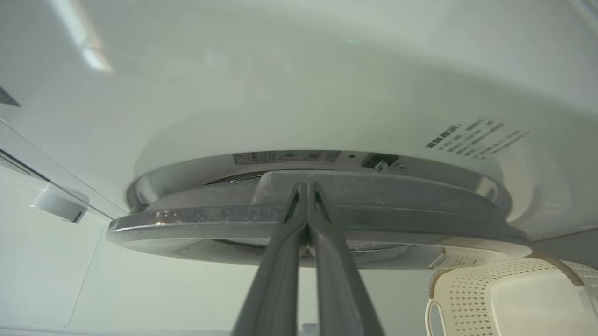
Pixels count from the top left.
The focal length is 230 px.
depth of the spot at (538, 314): 14.0 inches
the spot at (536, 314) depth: 14.2 inches
